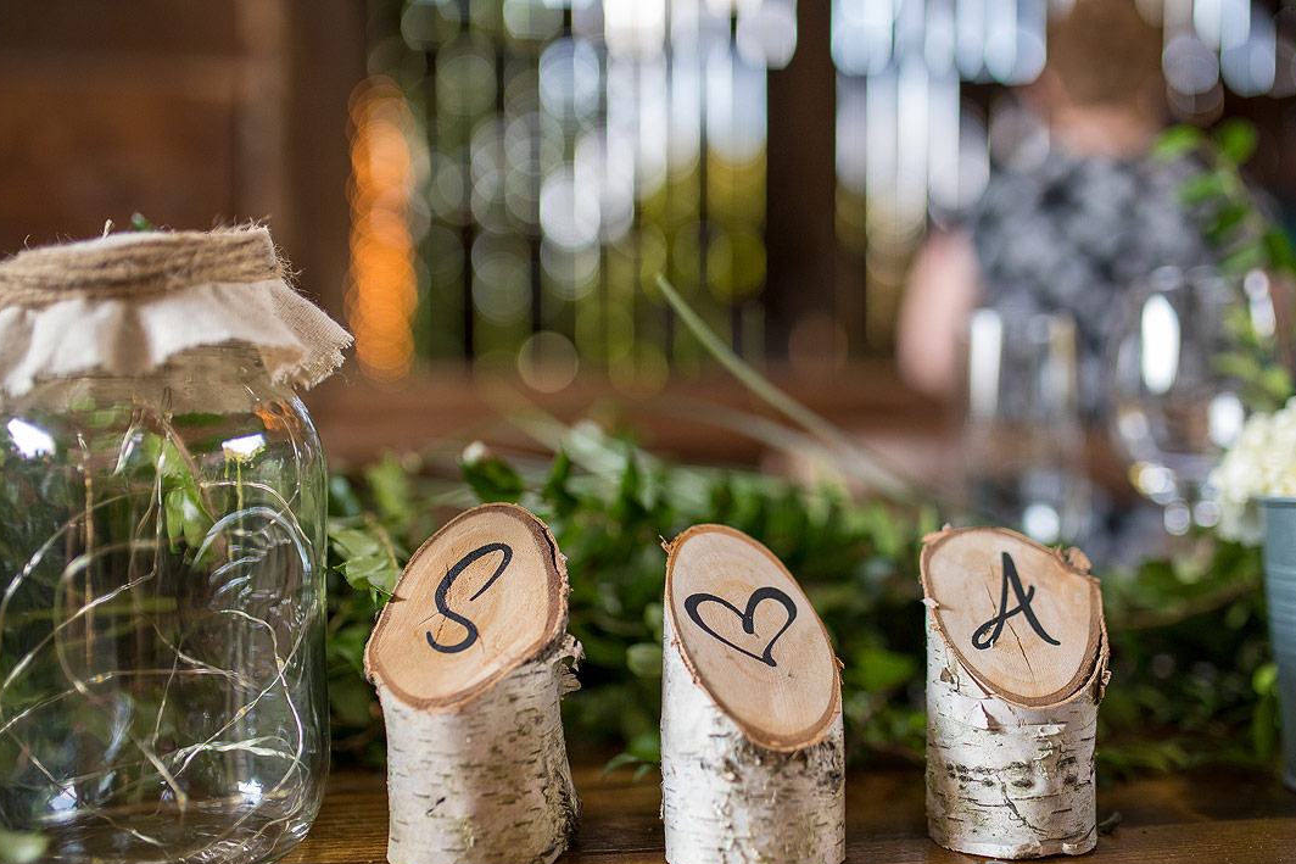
Edge to edge, how wide is the blurred wine glass at column 1177, row 390?
=> 2.7 inches
Can you tell how far the birch log slice at column 476, row 700 is from the camera?
=> 20.6 inches
the depth at the blurred wine glass at column 1177, row 390?
=> 33.4 inches
The blurred wine glass at column 1177, row 390 and the birch log slice at column 476, row 700: distance?
=> 19.0 inches
